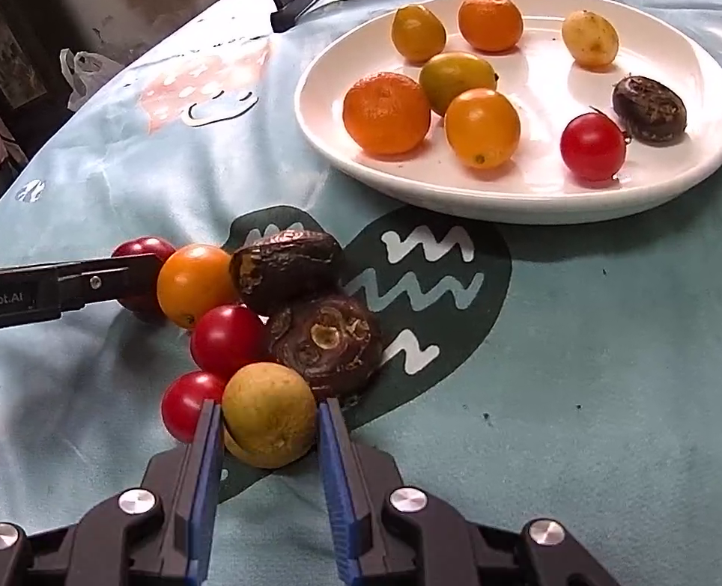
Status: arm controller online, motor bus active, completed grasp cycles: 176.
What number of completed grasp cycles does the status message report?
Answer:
176 grasp cycles
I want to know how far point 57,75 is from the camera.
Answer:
119.0 centimeters
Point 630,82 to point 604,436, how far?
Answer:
17.6 centimeters
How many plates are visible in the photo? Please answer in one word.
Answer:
One
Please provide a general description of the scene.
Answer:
Several small, round pieces of produce in red, orange, yellow and dark brown are spread between a white dish and a patterned teal table covering. A gripper's jaws are positioned around a yellow-brown item in the foreground, and part of another dark mechanical device extends in from the left.
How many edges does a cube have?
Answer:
Twelve edges
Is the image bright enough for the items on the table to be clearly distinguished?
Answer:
Yes, the lighting is bright enough for the items on the table to be clearly distinguished.
